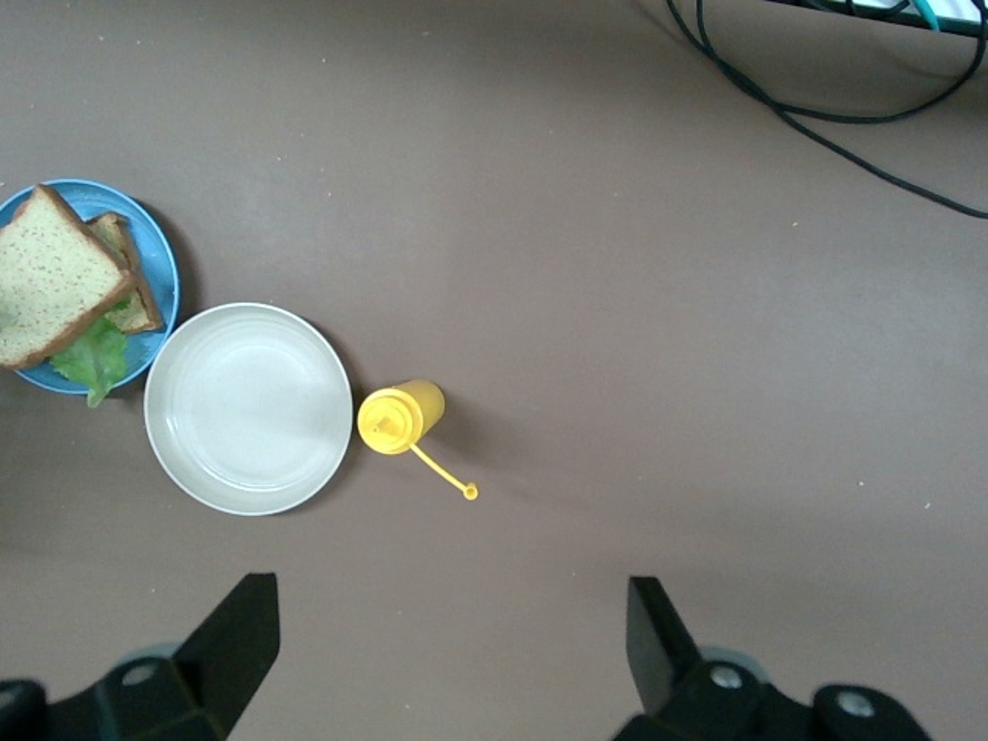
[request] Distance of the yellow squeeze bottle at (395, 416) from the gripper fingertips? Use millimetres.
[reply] 266 mm
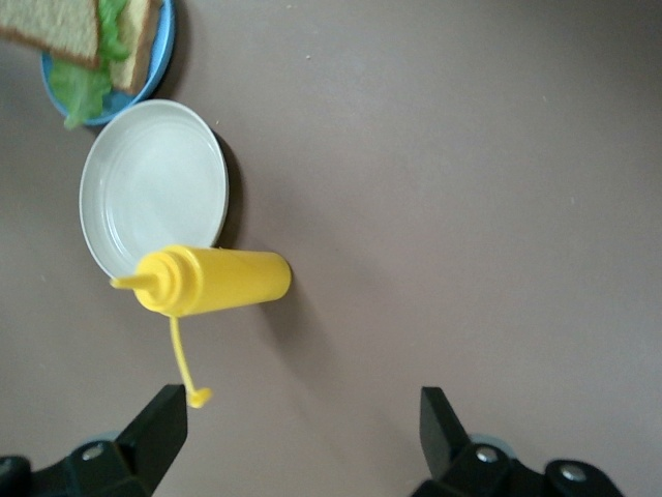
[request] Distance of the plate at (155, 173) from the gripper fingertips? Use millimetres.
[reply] 350 mm
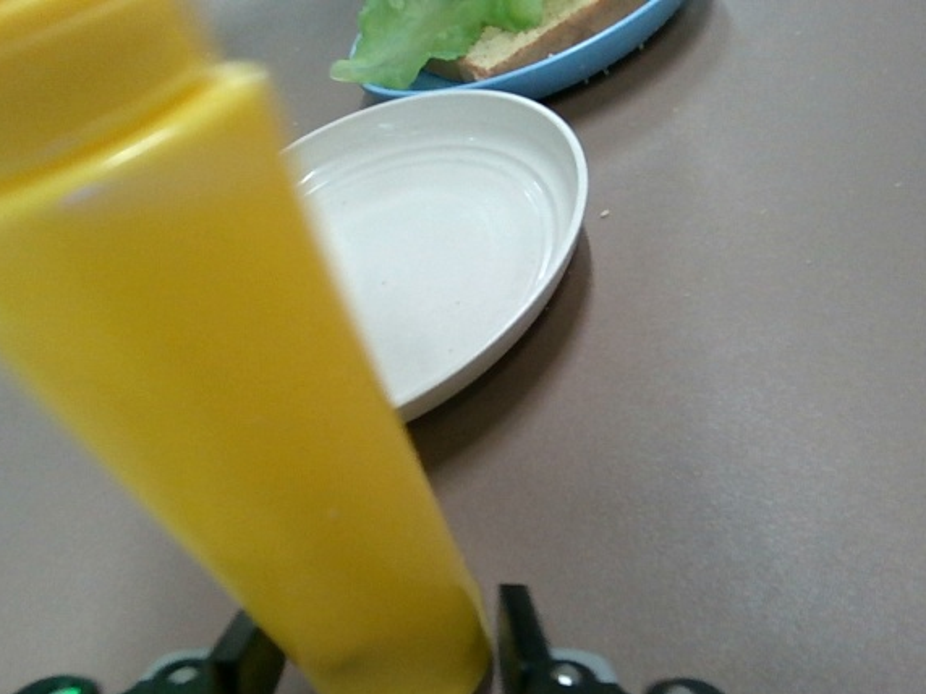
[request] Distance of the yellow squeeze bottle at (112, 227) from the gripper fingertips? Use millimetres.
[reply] 127 mm
